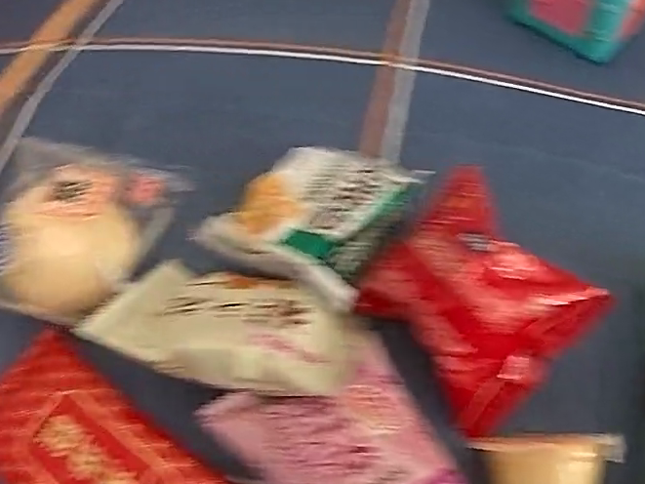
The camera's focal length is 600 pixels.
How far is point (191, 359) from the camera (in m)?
0.180
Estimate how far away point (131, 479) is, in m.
0.186
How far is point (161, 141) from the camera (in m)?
0.268
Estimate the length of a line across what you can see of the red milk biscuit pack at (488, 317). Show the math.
True size ≈ 6.8 cm
Opposite edges: (404, 237), (546, 372)
Size in the image = √((546 - 404)² + (372 - 237)²) = 196 px
